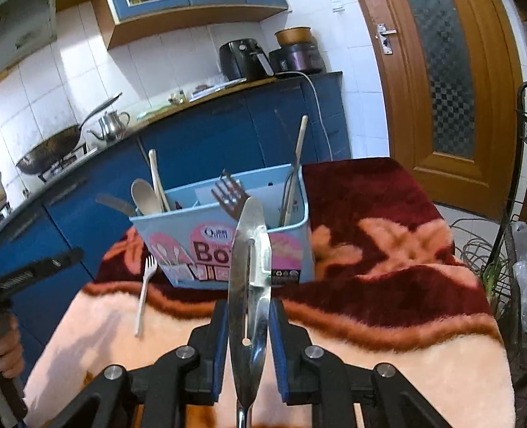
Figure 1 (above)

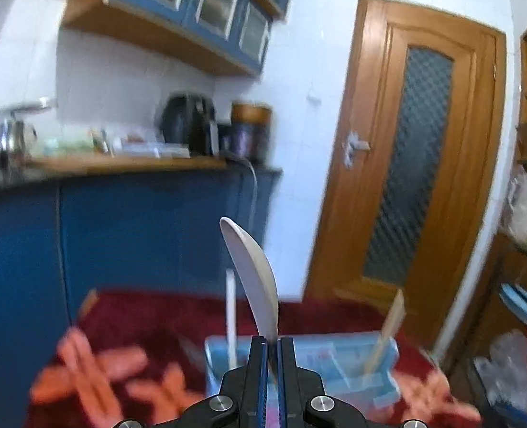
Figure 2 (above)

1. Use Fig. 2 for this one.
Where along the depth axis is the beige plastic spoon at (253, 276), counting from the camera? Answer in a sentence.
The beige plastic spoon at (253, 276) is at a depth of 11.0cm.
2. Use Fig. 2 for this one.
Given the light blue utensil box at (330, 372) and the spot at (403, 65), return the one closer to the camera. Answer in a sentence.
Of the light blue utensil box at (330, 372) and the spot at (403, 65), nearest the camera position is the light blue utensil box at (330, 372).
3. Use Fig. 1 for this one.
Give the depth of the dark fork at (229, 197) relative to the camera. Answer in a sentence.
The z-distance from the camera to the dark fork at (229, 197) is 19.1cm.
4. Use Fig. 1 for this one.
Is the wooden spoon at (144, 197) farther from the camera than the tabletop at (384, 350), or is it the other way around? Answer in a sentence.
From the camera's viewpoint, the farther of the wooden spoon at (144, 197) and the tabletop at (384, 350) is the wooden spoon.
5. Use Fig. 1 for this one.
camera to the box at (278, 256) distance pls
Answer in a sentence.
The box at (278, 256) sits 22.9cm from the camera.
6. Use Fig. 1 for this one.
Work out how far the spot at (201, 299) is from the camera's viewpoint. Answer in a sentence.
The spot at (201, 299) is at a depth of 25.5cm.
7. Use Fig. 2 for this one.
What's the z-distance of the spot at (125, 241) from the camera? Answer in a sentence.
In camera coordinates, the spot at (125, 241) has a depth of 75.6cm.
